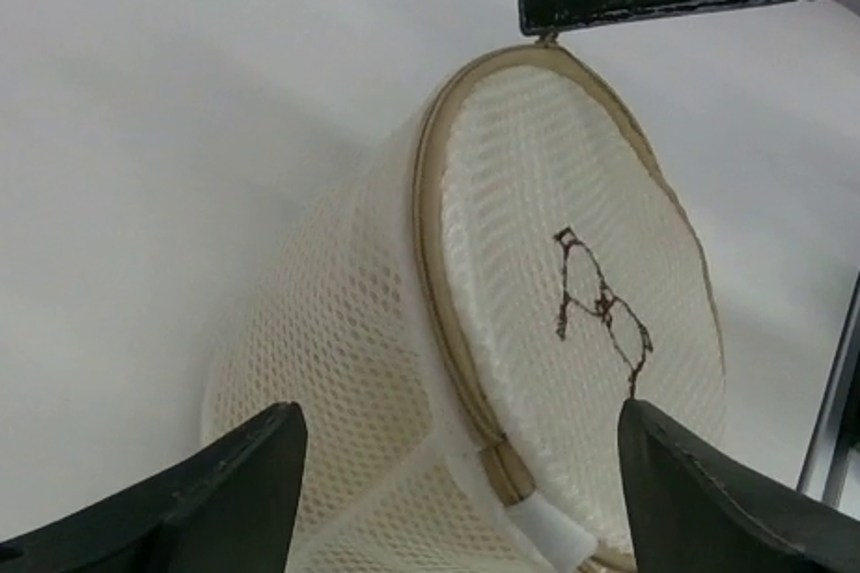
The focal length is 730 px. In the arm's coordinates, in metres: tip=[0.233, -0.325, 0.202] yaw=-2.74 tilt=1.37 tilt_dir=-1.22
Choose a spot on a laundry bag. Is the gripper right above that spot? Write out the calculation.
Laundry bag: pixel (463, 312)
Where the gripper would land: (410, 496)
Error right in the picture ≈ 0.003 m
Error up in the picture ≈ 0.030 m
Picture right, in the arm's axes = (cos(yaw), sin(yaw)) = (cos(-2.74), sin(-2.74)) = (-0.920, -0.391)
Picture up, in the arm's axes = (-sin(yaw), cos(yaw)) = (0.391, -0.920)
Move = error right × picture right + error up × picture up = 0.003 × (-0.920, -0.391) + 0.030 × (0.391, -0.920) = (0.009, -0.029) m
Goal = tip + move = (0.233, -0.325) + (0.009, -0.029) = (0.242, -0.354) m
Distance to move = √(0.009² + (-0.029)²) = 0.030 m
Lined up (within 0.02 m)? 0.030 ≥ 0.02, so no
